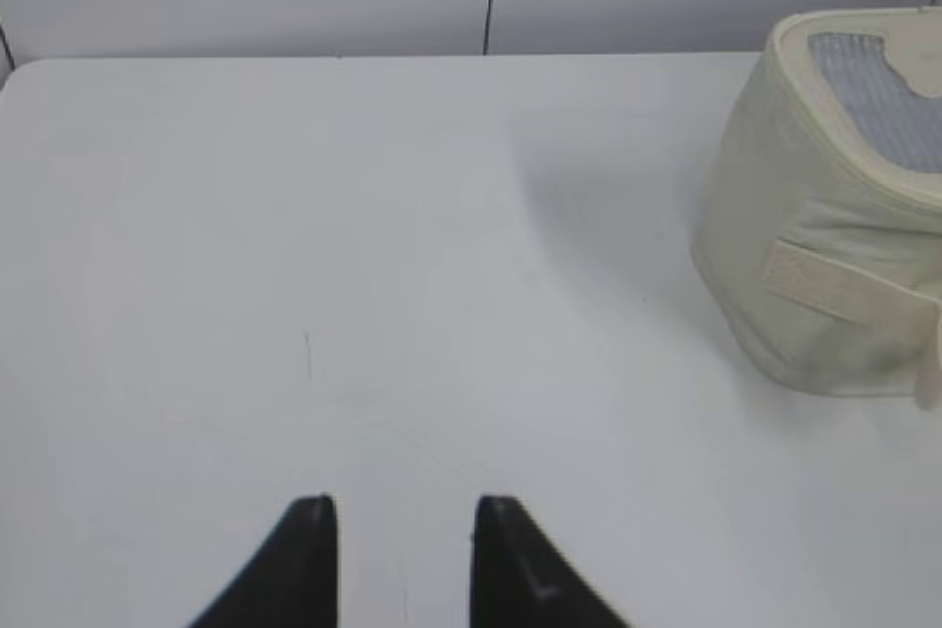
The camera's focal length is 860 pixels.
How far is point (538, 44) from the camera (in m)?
0.828
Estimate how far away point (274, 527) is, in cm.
42.5
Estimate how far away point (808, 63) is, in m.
0.431
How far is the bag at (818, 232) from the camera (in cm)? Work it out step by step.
Actual span ≈ 20.1 cm
Edges: (818, 13), (818, 394)
Span in the image = 394 - 13 = 381 px
Depth = focal length * actual span / span in the image = 860 * 20.1 / 381 = 45.4 cm
